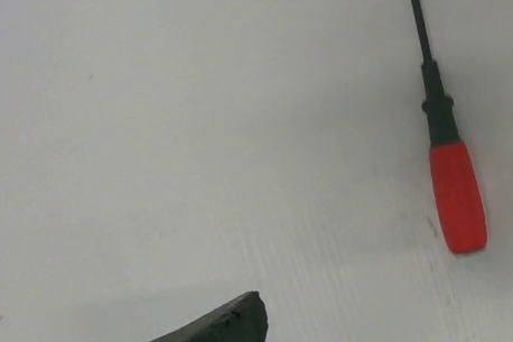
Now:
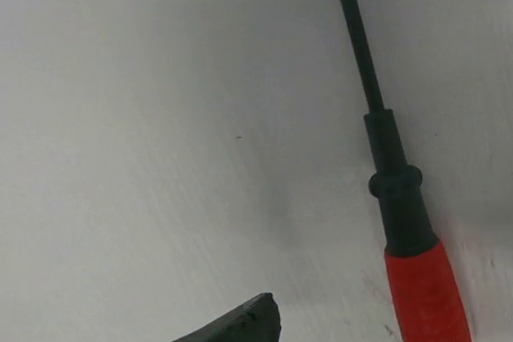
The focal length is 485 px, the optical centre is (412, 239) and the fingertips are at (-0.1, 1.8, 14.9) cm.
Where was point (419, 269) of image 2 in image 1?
[450, 154]
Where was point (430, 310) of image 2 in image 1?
[457, 182]
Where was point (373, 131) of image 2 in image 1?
[425, 74]
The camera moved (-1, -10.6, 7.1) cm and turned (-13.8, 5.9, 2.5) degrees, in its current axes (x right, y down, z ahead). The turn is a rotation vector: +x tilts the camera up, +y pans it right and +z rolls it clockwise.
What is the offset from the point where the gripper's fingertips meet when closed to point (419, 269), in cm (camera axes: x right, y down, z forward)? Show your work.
Same point in image 1: (450, 154)
Lens distortion: small
Without the rotation = (450, 154) rotated by (13.8, -5.9, -2.5) degrees = (394, 25)
Disparity in y = 25 − 269 = -244 px
Pixels from centre = 25 − 239 = -214 px
Depth = (focal length × move down − pixels from centre × move ahead) / disparity = (485 × (-10.6) − (-214) × 7.1) / (-244) = (-5141 − (-1519.4)) / (-244) = -3621.6 / (-244) = 14.8 cm
Right of the camera = (x − centre x) × depth / focal length = (419 − 412) × 14.8 / 485 = 0.2 cm
Down from the camera = (y − centre y) × depth / focal length = (269 − 239) × 14.8 / 485 = 0.9 cm
Offset = (right, down, depth) − fingertips = (0.2, 0.9, 14.8) − (-0.1, 1.8, 14.9) = (0.3, -0.9, -0.1) cm
Would the fingertips close on that exact spot? maybe
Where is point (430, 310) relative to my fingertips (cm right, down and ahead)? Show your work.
Same point in image 1: (457, 182)
Lens distortion: small
Without the rotation = (457, 182) rotated by (13.8, -5.9, -2.5) degrees = (403, 57)
Disparity in y = 57 − 310 = -253 px
Pixels from centre = 57 − 239 = -182 px
Depth = (focal length × move down − pixels from centre × move ahead) / disparity = (485 × (-10.6) − (-182) × 7.1) / (-253) = (-5141 − (-1292.2)) / (-253) = -3848.8 / (-253) = 15.2 cm
Right of the camera = (x − centre x) × depth / focal length = (430 − 412) × 15.2 / 485 = 0.6 cm
Down from the camera = (y − centre y) × depth / focal length = (310 − 239) × 15.2 / 485 = 2.2 cm
Offset = (right, down, depth) − fingertips = (0.6, 2.2, 15.2) − (-0.1, 1.8, 14.9) = (0.7, 0.4, 0.3) cm
Would the fingertips close on that exact spot? yes
